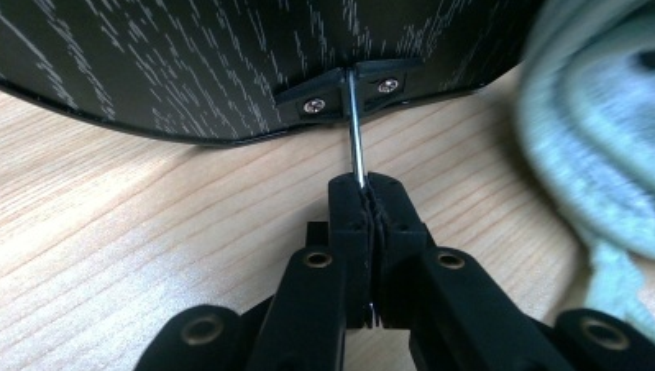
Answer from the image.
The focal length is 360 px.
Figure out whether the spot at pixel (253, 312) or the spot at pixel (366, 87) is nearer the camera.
The spot at pixel (253, 312).
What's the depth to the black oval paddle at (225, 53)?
Around 0.075 m.
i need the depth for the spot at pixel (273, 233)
Around 0.112 m.
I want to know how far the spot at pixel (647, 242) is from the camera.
Around 0.099 m.
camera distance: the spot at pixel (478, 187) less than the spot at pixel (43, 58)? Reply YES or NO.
NO.
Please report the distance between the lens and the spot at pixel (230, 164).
Around 0.126 m.
